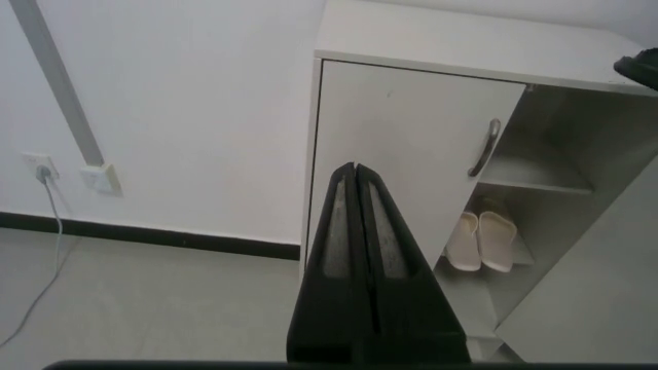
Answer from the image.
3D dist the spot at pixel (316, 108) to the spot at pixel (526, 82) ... 23.1 cm.
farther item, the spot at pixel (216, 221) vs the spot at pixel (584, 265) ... The spot at pixel (216, 221).
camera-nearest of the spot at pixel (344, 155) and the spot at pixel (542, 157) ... The spot at pixel (344, 155).
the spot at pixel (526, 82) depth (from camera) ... 36.7 cm.
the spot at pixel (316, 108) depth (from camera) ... 38.5 cm.
